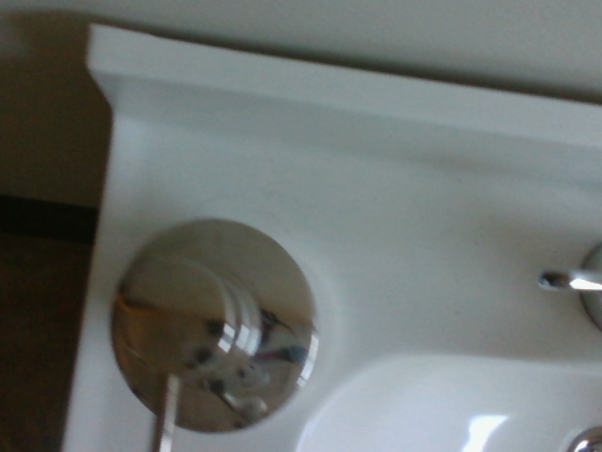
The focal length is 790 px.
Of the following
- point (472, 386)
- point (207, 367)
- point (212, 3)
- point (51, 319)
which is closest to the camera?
point (207, 367)

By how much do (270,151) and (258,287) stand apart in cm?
16.0

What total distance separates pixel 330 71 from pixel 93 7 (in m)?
0.107

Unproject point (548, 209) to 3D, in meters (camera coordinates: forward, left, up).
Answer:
(0.397, -0.124, 0.008)

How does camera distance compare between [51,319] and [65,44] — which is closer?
[65,44]

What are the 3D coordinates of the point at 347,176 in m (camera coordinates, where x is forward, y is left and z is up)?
(0.397, -0.023, 0.025)

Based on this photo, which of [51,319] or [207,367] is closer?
[207,367]

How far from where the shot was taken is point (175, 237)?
0.826 ft

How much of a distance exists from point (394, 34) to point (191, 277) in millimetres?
167

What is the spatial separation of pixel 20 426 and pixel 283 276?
1097mm

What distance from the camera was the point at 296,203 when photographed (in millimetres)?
396

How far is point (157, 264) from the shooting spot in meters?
0.204

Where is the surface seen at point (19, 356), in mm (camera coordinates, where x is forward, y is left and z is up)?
(1239, 427, -197)

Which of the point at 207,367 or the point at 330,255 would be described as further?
the point at 330,255

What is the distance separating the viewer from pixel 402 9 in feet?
0.997

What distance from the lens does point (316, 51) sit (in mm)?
356

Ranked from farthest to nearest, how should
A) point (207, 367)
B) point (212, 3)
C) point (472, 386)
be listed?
point (472, 386) → point (212, 3) → point (207, 367)

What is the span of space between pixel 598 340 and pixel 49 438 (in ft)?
3.339

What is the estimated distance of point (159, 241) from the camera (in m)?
0.251

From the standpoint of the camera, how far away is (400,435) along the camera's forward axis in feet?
1.346

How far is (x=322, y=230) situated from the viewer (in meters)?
0.395

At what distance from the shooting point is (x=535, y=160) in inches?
14.85

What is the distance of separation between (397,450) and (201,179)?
17.0cm
